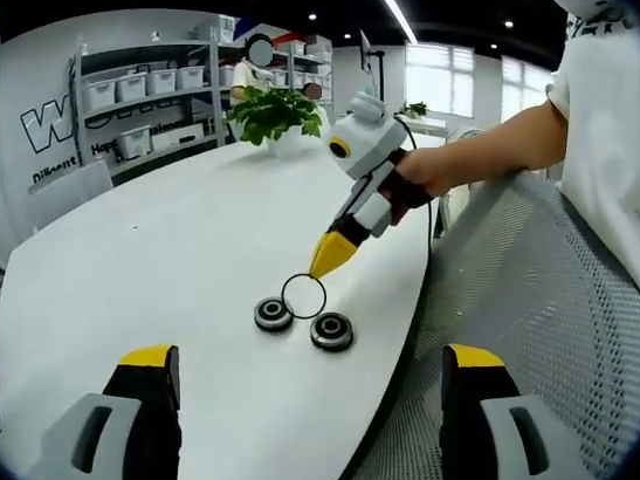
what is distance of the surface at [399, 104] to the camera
4.9 m
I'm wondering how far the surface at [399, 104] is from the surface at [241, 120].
5.3 m
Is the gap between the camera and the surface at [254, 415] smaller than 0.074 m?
no
